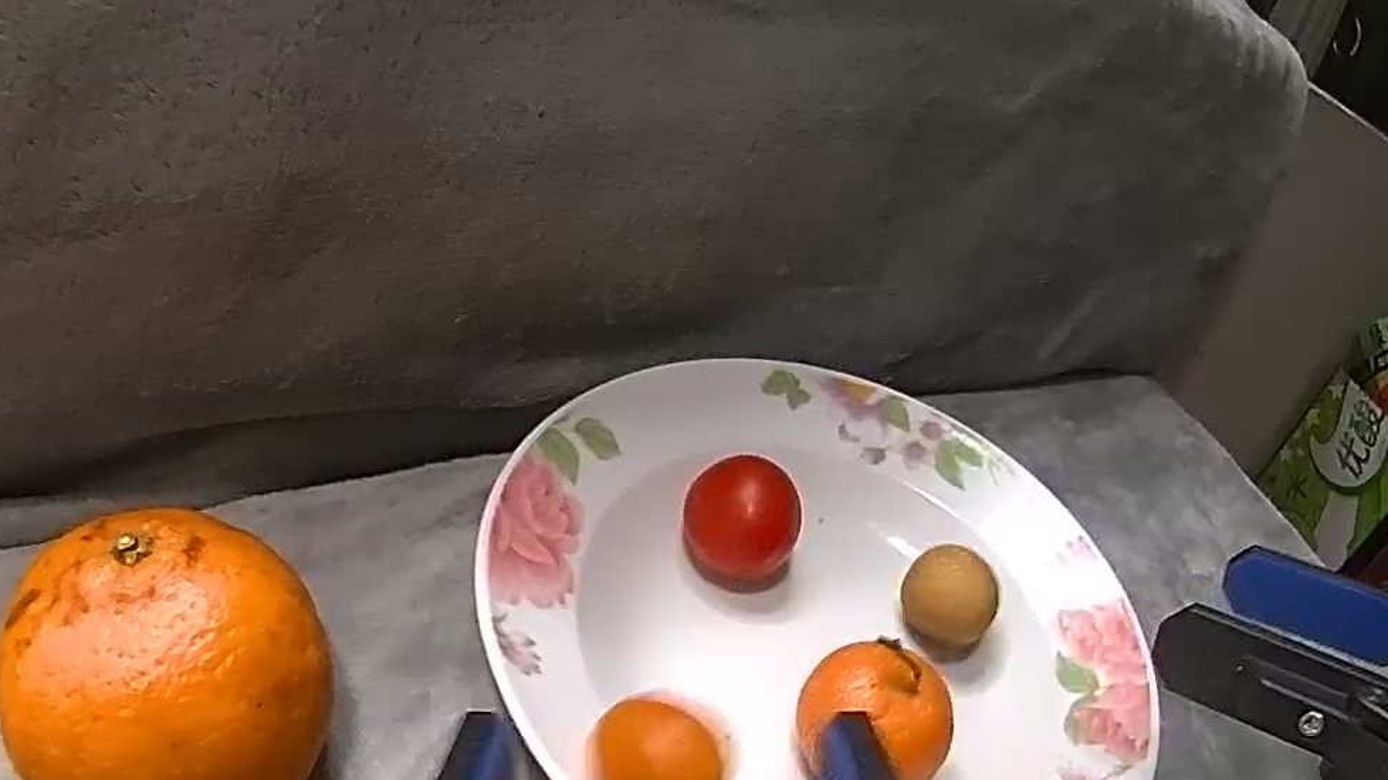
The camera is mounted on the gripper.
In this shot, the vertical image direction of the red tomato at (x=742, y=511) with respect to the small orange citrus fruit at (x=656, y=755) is up.
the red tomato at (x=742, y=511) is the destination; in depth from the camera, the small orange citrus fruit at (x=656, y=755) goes farther
